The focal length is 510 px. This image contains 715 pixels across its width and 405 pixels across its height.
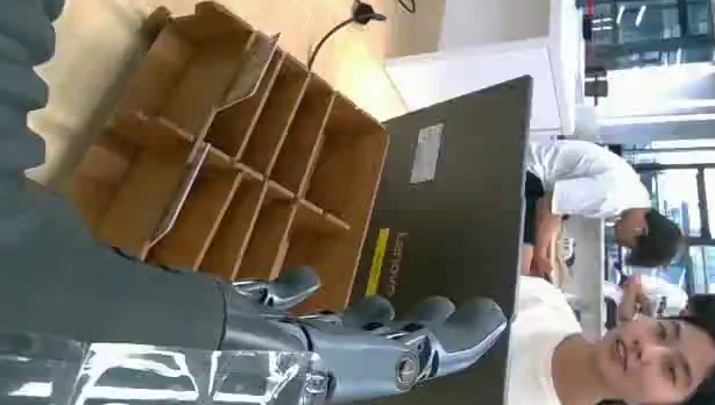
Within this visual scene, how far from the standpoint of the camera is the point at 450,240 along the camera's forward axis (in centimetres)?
42.1

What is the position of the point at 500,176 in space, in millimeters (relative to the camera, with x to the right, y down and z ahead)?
(119, -22, 414)

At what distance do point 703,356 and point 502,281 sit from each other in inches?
22.45

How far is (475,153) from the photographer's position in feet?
1.456

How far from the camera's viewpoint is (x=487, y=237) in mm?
398

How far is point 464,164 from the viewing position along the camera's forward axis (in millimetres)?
447

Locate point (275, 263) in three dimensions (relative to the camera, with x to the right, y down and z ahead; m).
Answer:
(-0.053, 0.039, 0.332)

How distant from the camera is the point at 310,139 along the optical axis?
1.224 ft

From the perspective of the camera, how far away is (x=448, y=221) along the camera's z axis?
0.432 metres

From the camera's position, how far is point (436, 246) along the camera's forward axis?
0.429m

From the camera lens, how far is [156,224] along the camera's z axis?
28.2cm

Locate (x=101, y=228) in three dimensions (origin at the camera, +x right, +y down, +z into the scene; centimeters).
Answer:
(-15.2, 1.5, 30.8)

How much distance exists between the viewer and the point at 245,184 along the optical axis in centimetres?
33.3
